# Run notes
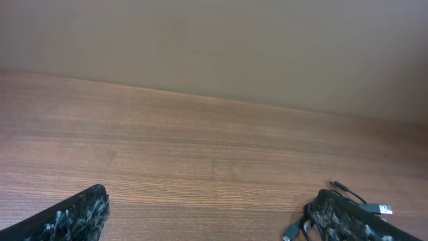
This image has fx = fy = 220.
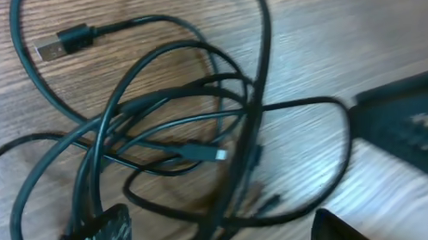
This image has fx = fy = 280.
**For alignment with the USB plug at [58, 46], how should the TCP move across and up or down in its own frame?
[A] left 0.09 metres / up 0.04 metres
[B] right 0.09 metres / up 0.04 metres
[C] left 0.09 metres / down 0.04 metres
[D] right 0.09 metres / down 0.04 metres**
A

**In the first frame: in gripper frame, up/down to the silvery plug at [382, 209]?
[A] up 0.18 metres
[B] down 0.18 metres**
B

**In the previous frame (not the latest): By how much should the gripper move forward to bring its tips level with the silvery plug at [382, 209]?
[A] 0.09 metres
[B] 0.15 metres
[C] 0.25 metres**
B

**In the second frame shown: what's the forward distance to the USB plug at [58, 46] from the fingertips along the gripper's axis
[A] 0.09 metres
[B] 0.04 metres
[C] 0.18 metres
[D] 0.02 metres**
A

